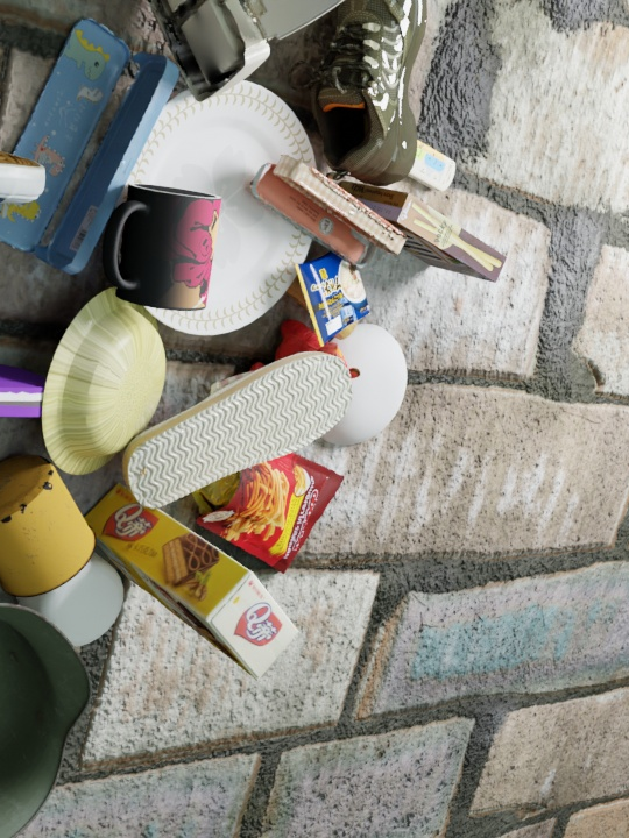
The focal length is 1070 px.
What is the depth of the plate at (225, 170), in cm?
102.7
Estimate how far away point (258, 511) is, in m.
1.18
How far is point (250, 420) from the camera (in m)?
1.05
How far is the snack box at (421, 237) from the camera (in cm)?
118.6
